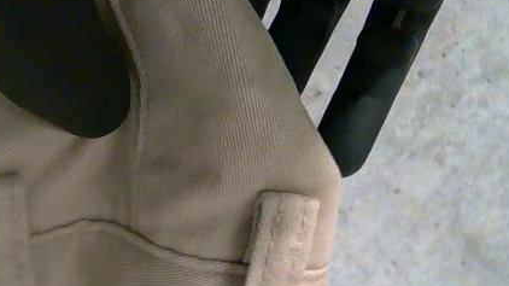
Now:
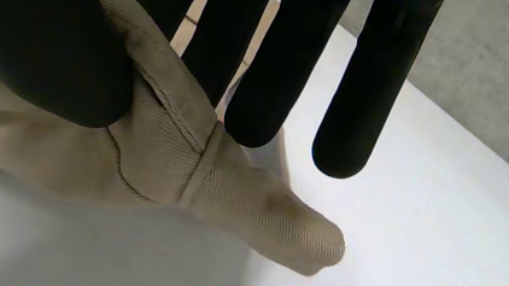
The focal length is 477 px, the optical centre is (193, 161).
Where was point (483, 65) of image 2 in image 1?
[388, 281]
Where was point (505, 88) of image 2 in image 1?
out of view
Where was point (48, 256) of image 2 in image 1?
out of view
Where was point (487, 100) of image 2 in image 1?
out of view
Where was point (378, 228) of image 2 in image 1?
out of view
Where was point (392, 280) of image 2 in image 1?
out of view
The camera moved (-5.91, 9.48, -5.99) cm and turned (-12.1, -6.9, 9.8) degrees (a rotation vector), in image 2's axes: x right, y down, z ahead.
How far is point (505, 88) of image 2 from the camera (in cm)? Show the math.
In image 1: out of view, so can't triangulate
Estimated depth ~ 55.8 cm
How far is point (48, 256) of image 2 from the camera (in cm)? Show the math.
In image 1: out of view, so can't triangulate
Estimated depth ~ 15.7 cm
